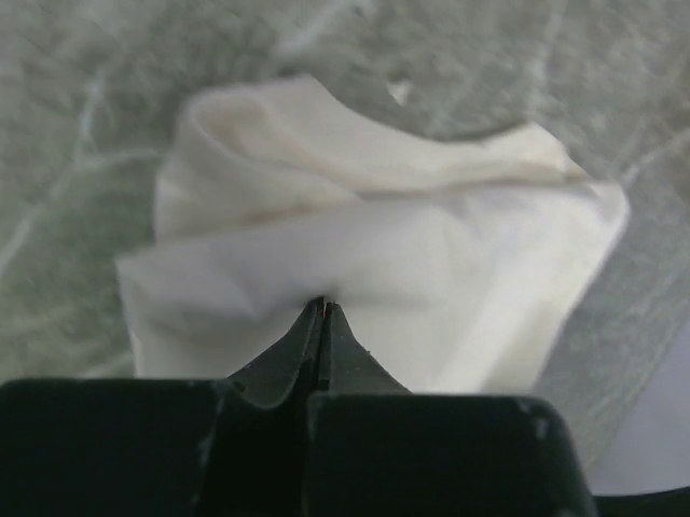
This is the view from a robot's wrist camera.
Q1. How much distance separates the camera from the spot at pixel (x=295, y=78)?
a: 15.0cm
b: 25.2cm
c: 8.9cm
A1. a

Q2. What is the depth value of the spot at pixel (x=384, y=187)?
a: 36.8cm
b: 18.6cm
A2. b

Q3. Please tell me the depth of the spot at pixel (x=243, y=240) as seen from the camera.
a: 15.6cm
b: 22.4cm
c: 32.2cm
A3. a

